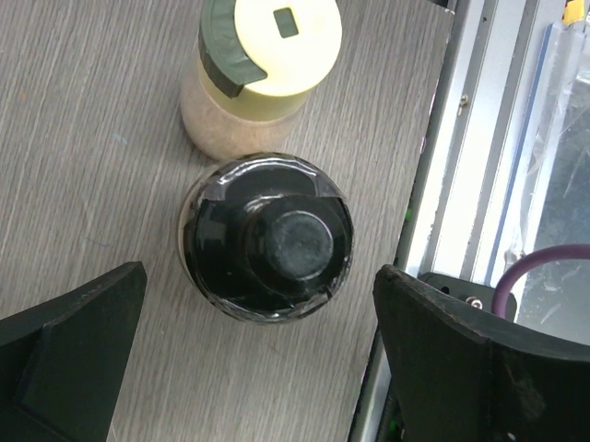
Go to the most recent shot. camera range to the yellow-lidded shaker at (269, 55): 5 inches
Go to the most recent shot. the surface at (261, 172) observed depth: 5 inches
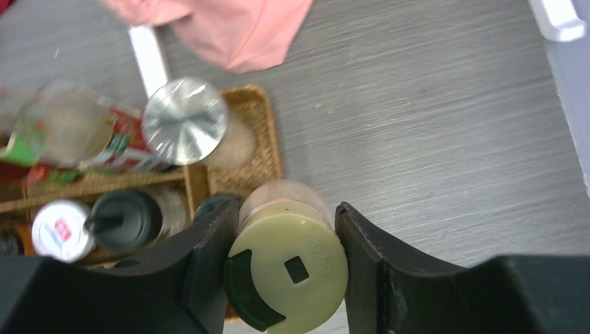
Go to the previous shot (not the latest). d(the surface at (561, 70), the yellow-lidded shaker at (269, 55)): 10 inches
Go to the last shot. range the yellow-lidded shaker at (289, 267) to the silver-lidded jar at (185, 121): 7 inches
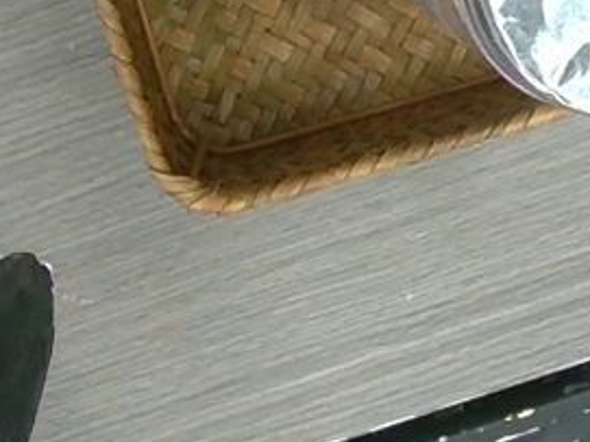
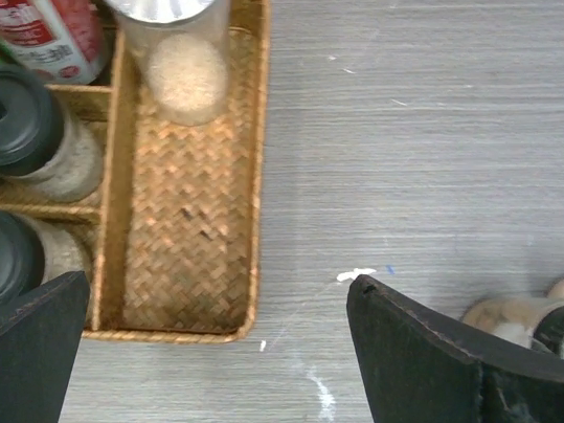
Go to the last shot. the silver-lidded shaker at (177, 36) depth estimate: 9 inches
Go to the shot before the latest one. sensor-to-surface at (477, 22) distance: 6 inches
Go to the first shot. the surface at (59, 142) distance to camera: 8 inches
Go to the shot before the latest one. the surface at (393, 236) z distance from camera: 13 inches
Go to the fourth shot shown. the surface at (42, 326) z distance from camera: 4 inches
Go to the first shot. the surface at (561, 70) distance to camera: 11 inches
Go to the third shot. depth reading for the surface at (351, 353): 13 inches
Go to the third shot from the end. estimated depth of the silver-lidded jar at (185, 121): 9 inches
